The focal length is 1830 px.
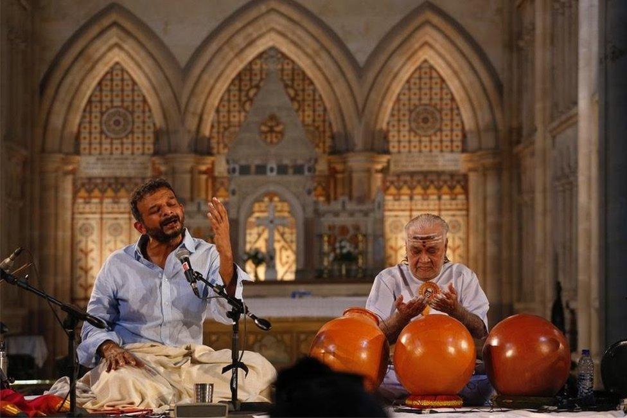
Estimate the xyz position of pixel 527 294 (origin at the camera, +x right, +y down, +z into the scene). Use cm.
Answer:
(269, 107, 2310)

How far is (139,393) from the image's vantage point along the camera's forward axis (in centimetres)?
799

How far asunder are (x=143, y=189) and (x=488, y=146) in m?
16.4

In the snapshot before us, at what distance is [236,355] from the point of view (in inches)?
304

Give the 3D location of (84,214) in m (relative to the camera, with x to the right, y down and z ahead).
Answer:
(-3.16, 0.08, 25.33)

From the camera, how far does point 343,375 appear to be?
3.58 metres

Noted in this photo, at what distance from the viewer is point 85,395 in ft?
26.5

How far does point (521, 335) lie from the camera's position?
8187 mm

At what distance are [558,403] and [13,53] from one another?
1636 centimetres

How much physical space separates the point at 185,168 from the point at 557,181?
19.5 feet

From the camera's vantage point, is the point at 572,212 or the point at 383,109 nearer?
the point at 572,212

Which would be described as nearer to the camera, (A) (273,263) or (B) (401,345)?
(B) (401,345)

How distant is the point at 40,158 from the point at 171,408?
1711 cm

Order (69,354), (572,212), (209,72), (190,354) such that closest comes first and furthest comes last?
1. (69,354)
2. (190,354)
3. (572,212)
4. (209,72)

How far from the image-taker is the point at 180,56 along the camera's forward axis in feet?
82.2

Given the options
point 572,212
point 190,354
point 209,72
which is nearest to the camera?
point 190,354

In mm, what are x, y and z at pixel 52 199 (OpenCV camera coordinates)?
(-3517, -134, 24704)

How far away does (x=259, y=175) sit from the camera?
23386 millimetres

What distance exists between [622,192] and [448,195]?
1107cm

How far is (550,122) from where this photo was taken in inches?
839

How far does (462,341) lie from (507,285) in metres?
16.3

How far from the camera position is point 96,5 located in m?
25.0

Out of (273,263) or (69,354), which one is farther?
(273,263)
